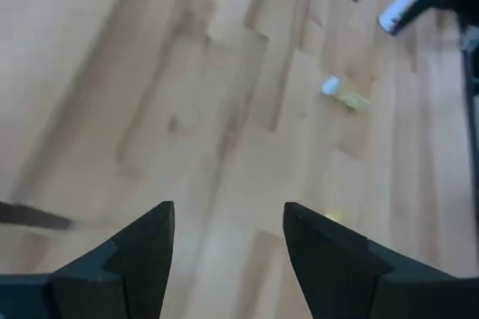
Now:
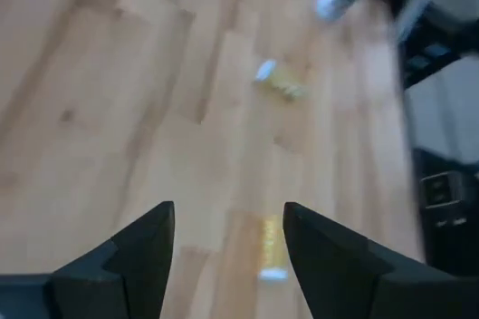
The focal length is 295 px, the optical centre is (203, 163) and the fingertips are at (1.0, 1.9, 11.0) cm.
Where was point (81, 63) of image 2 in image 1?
[181, 83]
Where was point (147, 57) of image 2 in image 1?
[230, 76]
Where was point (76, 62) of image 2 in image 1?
[177, 82]
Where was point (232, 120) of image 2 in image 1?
[300, 128]
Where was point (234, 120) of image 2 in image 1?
[302, 127]
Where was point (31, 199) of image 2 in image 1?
[150, 188]
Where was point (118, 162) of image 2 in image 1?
[209, 163]
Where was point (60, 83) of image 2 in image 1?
[166, 98]
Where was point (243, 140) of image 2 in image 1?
[309, 146]
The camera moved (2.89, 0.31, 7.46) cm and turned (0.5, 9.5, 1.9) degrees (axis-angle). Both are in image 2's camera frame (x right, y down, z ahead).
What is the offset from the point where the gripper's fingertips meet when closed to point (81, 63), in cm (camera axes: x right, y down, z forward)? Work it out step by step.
In image 1: (181, 83)
Lens distortion: small
With the camera's turn undone = (181, 83) rotated by (-0.5, -9.5, -1.9) degrees = (128, 85)
Disparity in x = 128 - 81 = 47 px
Pixels from centre = 128 - 203 = -75 px
Depth = (focal length * move right - pixels from centre * move ahead) / disparity = (295 * 2.89 - (-75) * 7.46) / 47 = (852.55 - (-559.5)) / 47 = 1412.05 / 47 = 30.0 cm
Right of the camera ≈ -12.6 cm
Down from the camera ≈ -10.2 cm
Offset = (right, down, depth) - fingertips = (-12.6, -10.2, 30.0) - (1.0, 1.9, 11.0) = (-13.6, -12.1, 19.0) cm
Between the fingers? no
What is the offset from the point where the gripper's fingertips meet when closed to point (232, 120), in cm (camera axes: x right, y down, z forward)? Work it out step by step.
In image 1: (300, 128)
Lens distortion: small, but the shift is too small to rely on once the turn is undone
Estimated depth ≈ 33.7 cm
Right of the camera = (x - centre x) * depth / focal length = (232 - 203) * 33.7 / 295 = 3.3 cm
Down from the camera = (y - centre y) * depth / focal length = (120 - 163) * 33.7 / 295 = -4.9 cm
Offset = (right, down, depth) - fingertips = (3.3, -4.9, 33.7) - (1.0, 1.9, 11.0) = (2.3, -6.8, 22.7) cm
Between the fingers? no
